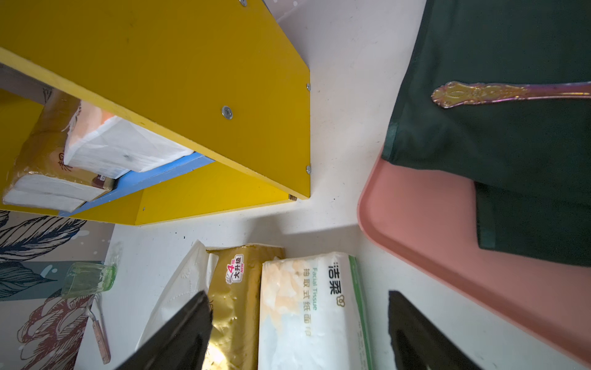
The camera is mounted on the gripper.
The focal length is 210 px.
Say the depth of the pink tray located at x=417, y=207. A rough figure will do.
Approx. 0.19 metres.
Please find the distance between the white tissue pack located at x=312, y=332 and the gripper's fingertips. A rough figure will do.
Approx. 0.09 metres.
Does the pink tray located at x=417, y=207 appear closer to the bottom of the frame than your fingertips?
No.
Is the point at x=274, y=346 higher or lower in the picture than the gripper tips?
Lower.
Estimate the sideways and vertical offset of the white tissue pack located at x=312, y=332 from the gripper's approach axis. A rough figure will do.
0.01 metres right; 0.08 metres down.
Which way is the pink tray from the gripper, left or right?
Right.
